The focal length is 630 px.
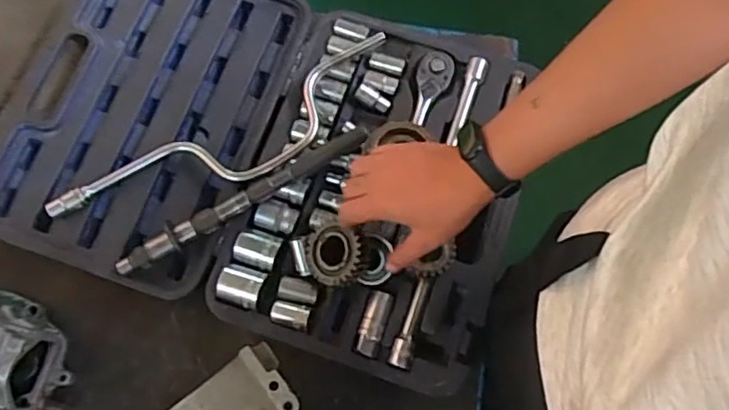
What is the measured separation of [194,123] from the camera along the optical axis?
709 millimetres

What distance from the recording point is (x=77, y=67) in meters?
0.730

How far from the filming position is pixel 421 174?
1.703ft

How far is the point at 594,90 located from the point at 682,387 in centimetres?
27.4

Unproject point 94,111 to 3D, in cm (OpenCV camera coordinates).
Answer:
(-31.0, -10.7, 72.0)

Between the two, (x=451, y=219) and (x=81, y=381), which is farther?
(x=81, y=381)

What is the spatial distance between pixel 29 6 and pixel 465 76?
0.541 metres

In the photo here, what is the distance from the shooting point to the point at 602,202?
45.3 cm

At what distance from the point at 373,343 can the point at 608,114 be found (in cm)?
30.5

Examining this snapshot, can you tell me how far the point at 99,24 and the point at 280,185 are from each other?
0.315 metres

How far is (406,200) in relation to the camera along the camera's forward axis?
20.54 inches

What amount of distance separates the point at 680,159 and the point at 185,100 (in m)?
0.561

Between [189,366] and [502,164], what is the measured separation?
1.278 ft

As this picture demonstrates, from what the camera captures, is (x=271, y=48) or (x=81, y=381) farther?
(x=271, y=48)

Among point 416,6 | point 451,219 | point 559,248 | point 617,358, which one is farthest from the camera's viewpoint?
point 416,6

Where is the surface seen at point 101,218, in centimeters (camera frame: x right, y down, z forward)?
(-28.3, 1.5, 67.3)

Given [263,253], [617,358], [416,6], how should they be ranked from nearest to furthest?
1. [617,358]
2. [263,253]
3. [416,6]

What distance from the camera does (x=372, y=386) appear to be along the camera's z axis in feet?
2.135

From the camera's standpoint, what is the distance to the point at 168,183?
69.6 cm

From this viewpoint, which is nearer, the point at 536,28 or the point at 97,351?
the point at 97,351

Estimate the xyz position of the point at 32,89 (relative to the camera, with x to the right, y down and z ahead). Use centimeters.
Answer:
(-37.6, -13.1, 70.9)

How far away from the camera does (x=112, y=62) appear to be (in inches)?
29.00

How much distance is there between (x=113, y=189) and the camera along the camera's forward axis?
0.672 metres
